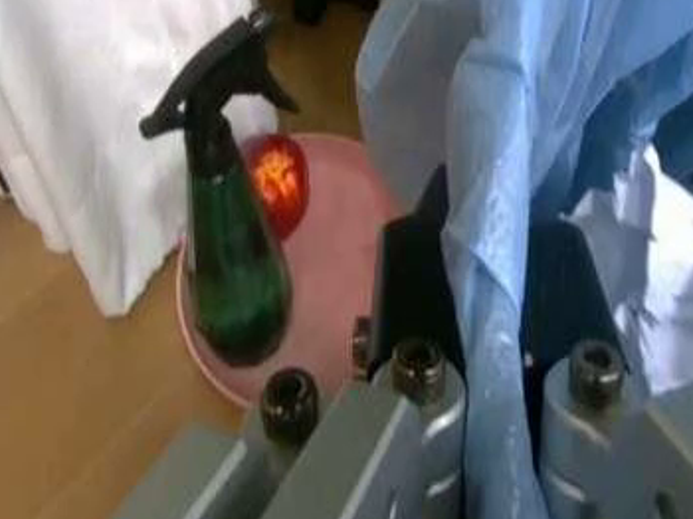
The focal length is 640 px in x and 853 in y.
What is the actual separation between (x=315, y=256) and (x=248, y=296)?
0.098 meters

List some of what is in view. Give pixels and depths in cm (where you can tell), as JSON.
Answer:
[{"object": "green spray bottle", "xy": [232, 244], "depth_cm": 46.3}, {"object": "blue liner", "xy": [581, 102]}]

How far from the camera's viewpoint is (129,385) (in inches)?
21.50

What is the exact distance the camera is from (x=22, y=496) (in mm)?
516

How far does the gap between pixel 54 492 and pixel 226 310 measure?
16.5 centimetres

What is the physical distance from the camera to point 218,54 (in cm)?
38.0

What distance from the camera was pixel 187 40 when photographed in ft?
1.601

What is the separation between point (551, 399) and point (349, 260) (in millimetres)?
479

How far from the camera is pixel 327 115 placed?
64.9 cm

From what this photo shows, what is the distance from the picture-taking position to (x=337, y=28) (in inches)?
27.58

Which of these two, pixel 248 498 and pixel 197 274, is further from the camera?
pixel 197 274

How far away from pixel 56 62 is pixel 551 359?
409 millimetres

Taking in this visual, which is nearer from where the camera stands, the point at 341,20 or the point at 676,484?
the point at 676,484

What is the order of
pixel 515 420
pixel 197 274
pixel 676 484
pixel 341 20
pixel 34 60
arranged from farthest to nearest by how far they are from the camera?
pixel 341 20, pixel 197 274, pixel 34 60, pixel 515 420, pixel 676 484

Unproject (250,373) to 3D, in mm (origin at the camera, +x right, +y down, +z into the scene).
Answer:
(-75, 68, 532)

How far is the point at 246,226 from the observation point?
1.512ft

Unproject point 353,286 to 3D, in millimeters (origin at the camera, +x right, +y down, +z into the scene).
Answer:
(8, 17, 560)

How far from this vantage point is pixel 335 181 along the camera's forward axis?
596mm
